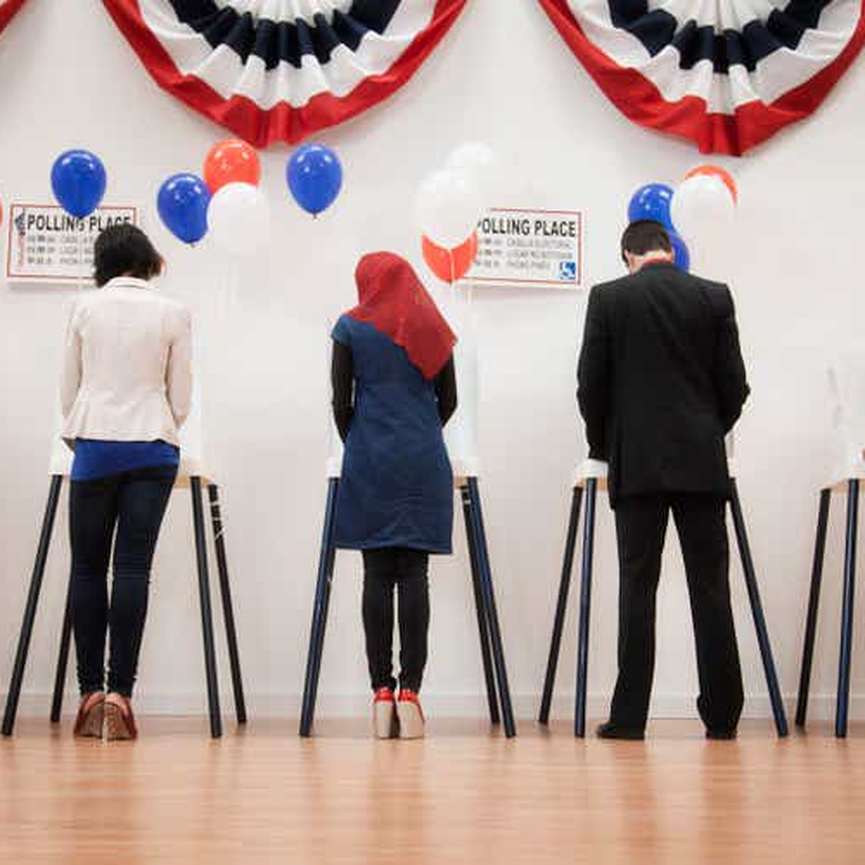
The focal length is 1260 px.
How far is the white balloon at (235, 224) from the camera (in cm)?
378.5
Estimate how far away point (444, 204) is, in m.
3.758
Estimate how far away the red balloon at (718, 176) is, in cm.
400.4
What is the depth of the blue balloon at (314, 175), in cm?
387.5
